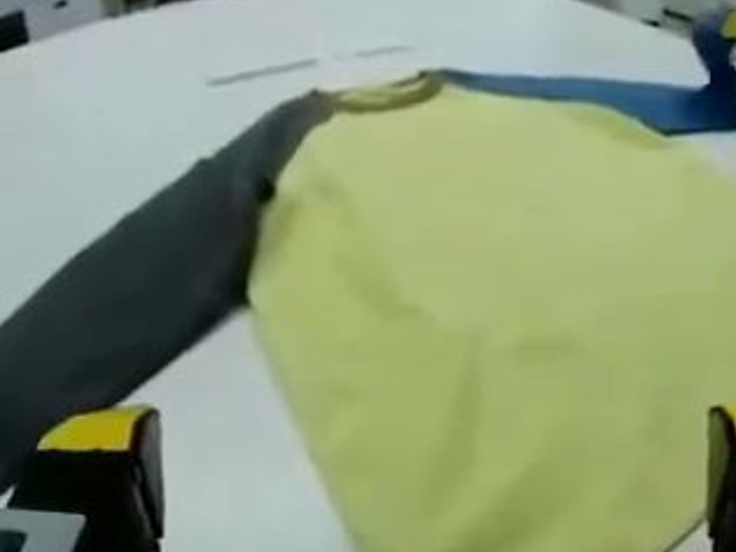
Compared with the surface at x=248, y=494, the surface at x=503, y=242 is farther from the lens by 0.101 metres.
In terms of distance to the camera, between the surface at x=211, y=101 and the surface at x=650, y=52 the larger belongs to the surface at x=650, y=52.
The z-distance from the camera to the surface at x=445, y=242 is 0.278 metres.
